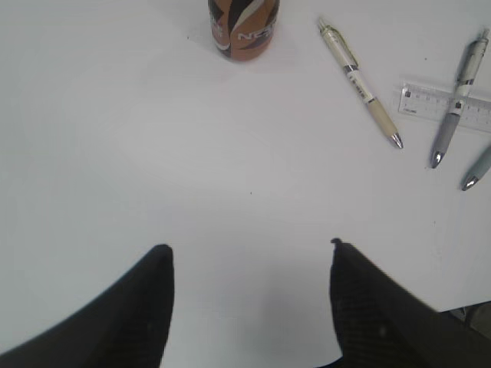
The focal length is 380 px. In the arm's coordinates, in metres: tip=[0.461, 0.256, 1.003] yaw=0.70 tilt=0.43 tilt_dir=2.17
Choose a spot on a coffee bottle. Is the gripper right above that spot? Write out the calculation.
Coffee bottle: pixel (244, 27)
Spot straight below the gripper: (239, 221)
Offset right in the image ≈ 0.002 m
Offset up in the image ≈ 0.154 m
Image right, in the arm's axes = (cos(yaw), sin(yaw)) = (cos(0.70), sin(0.70)) = (0.765, 0.644)
Image up, in the arm's axes = (-sin(yaw), cos(yaw)) = (-0.644, 0.765)
Move = offset right × image right + offset up × image up = 0.002 × (0.765, 0.644) + 0.154 × (-0.644, 0.765) = (-0.098, 0.119) m
Target = tip + move = (0.461, 0.256) + (-0.098, 0.119) = (0.363, 0.375) m
Length of the move = √((-0.098)² + 0.119²) = 0.154 m
Lined up (within 0.02 m)? 0.154 ≥ 0.02, so no
